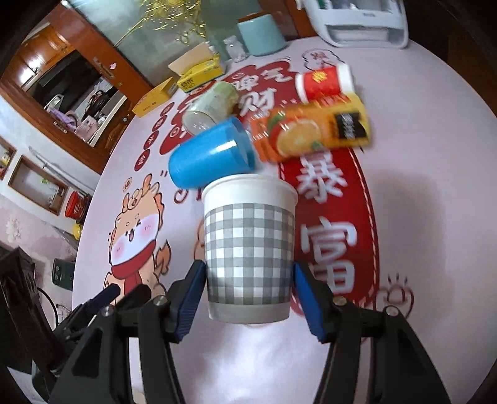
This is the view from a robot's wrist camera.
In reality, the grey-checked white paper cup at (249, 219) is 5.4 cm wide.
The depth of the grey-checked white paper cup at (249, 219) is 10.3 cm.
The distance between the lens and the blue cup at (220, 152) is 20.0 cm.
